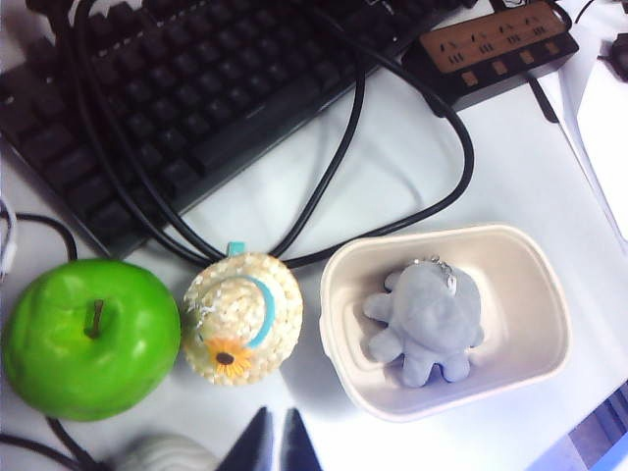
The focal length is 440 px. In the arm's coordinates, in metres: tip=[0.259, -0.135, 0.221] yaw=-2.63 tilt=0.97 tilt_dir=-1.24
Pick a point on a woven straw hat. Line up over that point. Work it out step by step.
Woven straw hat: pixel (242, 316)
Spot straight below the gripper: (217, 433)
Error right in the picture ≈ 0.002 m
Error up in the picture ≈ 0.054 m
Picture right, in the arm's axes = (cos(yaw), sin(yaw)) = (cos(-2.63), sin(-2.63)) = (-0.872, -0.490)
Picture up, in the arm's axes = (-sin(yaw), cos(yaw)) = (0.490, -0.872)
Move = error right * picture right + error up * picture up = 0.002 * (-0.872, -0.490) + 0.054 * (0.490, -0.872) = (0.025, -0.048) m
Goal = tip + move = (0.259, -0.135) + (0.025, -0.048) = (0.284, -0.183) m
Distance to move = sqrt(0.025^2 + (-0.048)^2) = 0.054 m
Lined up already (within 0.02 m)? 0.054 >= 0.02, so no
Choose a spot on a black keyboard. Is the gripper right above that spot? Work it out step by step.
Black keyboard: pixel (195, 89)
Spot straight below the gripper: (217, 433)
Error right in the picture ≈ -0.044 m
Error up in the picture ≈ 0.210 m
Picture right, in the arm's axes = (cos(yaw), sin(yaw)) = (cos(-2.63), sin(-2.63)) = (-0.872, -0.490)
Picture up, in the arm's axes = (-sin(yaw), cos(yaw)) = (0.490, -0.872)
Move = error right * picture right + error up * picture up = -0.044 * (-0.872, -0.490) + 0.210 * (0.490, -0.872) = (0.141, -0.162) m
Goal = tip + move = (0.259, -0.135) + (0.141, -0.162) = (0.400, -0.297) m
Distance to move = sqrt(0.141^2 + (-0.162)^2) = 0.215 m
Lined up (within 0.02 m)? 0.215 >= 0.02, so no
